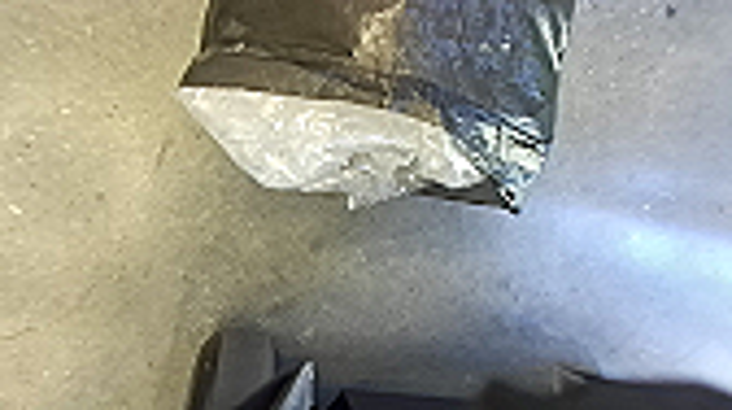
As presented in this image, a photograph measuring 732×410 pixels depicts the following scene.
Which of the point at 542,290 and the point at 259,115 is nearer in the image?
the point at 259,115

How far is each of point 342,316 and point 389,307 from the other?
6.3 centimetres

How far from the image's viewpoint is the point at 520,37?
254 millimetres

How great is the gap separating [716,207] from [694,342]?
256 mm

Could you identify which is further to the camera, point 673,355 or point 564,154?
point 673,355

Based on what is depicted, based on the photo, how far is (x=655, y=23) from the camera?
566 mm

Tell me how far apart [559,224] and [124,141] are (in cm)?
56.0

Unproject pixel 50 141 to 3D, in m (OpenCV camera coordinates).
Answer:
(-0.299, -0.060, 0.374)

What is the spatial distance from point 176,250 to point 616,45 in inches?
24.70

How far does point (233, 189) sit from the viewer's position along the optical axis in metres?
0.425

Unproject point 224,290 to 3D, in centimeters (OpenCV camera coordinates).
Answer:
(-15.8, 9.5, 44.2)

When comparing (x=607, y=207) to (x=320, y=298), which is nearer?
(x=320, y=298)

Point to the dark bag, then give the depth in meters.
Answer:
[381,54], 0.220 meters

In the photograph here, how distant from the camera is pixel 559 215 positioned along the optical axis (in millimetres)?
571

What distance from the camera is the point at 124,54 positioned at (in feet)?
1.237

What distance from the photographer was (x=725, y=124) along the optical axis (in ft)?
2.139

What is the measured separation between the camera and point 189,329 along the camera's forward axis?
44.1cm

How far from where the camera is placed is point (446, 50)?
231 millimetres
